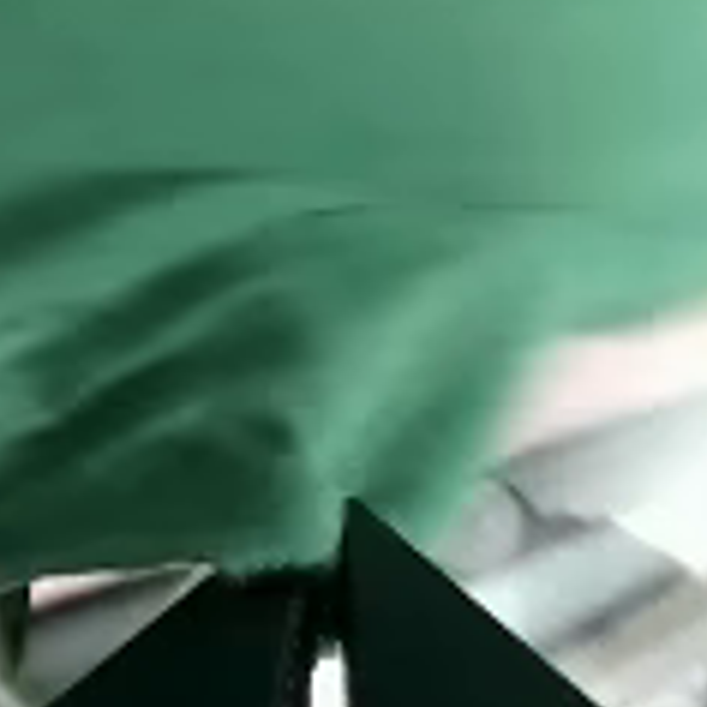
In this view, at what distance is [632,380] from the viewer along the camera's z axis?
48.9 cm

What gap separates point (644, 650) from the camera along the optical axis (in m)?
0.590

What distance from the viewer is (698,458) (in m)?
0.562

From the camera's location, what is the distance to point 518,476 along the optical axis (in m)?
0.449

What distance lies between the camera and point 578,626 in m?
0.533

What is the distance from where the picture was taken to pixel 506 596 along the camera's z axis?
1.522 feet

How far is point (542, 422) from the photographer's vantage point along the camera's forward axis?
450 mm

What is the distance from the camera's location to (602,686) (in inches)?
22.17

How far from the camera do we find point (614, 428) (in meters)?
0.489
